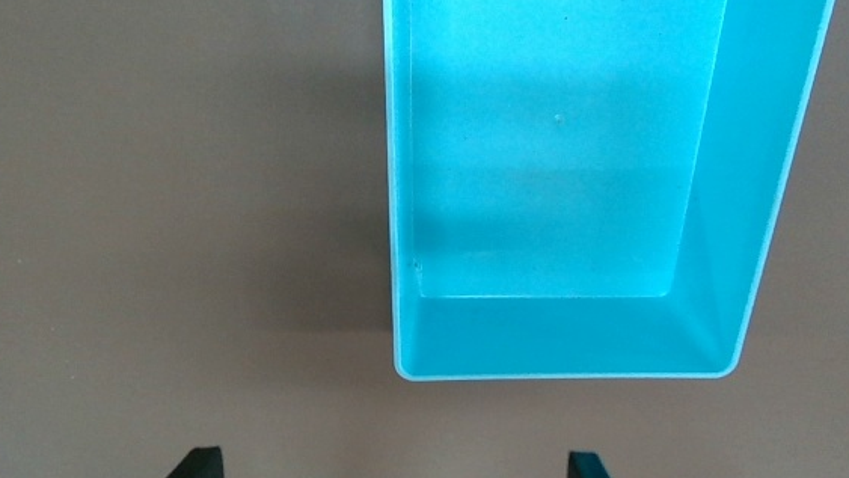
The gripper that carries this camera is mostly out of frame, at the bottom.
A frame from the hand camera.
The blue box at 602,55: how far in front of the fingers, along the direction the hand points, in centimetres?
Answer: about 26.8 centimetres
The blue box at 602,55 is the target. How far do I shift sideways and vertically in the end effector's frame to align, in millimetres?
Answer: 128 millimetres to the right, 171 millimetres up
